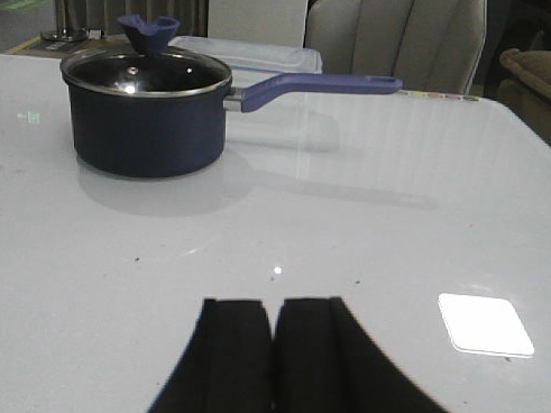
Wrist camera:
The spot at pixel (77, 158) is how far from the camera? 57.9 centimeters
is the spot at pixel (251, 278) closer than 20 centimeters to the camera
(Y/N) N
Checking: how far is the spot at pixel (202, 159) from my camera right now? 57.6 centimeters
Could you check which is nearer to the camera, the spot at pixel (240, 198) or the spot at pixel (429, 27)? the spot at pixel (240, 198)
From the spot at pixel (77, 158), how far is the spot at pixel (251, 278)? 26.5 centimeters
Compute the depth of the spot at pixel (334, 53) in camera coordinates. 157.5 centimeters
